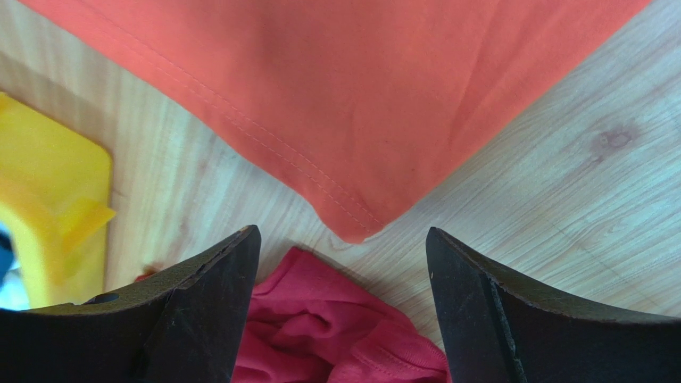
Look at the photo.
Q1. How far is the orange cloth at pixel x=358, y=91 beyond where the jaws currently end, along the gripper axis in m?
A1. 0.038 m

Q2. Does the hand's line of travel pass the orange cloth at a distance of 0.03 m or less?
A2. nope

